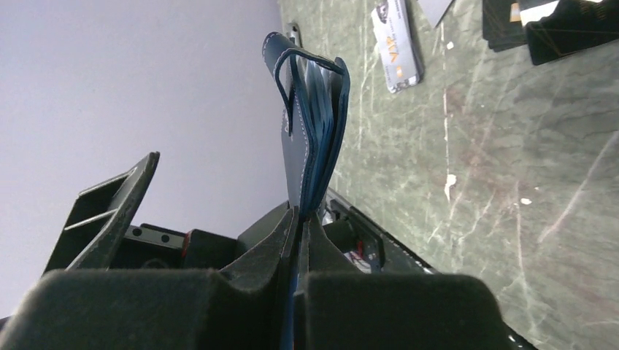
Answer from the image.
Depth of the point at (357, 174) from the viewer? 53.7 centimeters
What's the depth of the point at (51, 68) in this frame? 61.1 centimeters
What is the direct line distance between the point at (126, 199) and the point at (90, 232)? 4.9 centimeters
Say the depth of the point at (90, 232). 18.6 centimeters
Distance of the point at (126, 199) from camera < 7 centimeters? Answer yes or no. No
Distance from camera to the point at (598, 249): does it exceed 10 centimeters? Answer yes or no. Yes
